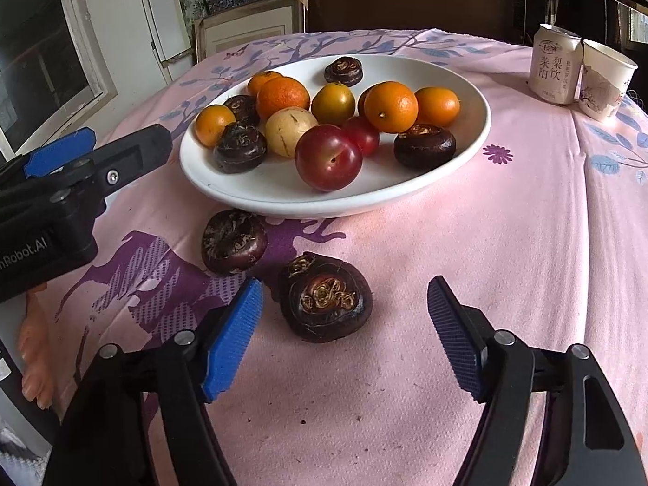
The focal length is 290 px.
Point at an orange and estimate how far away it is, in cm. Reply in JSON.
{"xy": [391, 107], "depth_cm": 16.7}
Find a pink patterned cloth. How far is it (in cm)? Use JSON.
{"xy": [577, 228], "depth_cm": 14.3}
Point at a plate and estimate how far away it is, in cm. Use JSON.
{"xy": [273, 189], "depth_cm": 19.1}
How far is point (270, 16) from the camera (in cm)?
101.6
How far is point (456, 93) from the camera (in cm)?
23.4
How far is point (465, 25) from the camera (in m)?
0.85
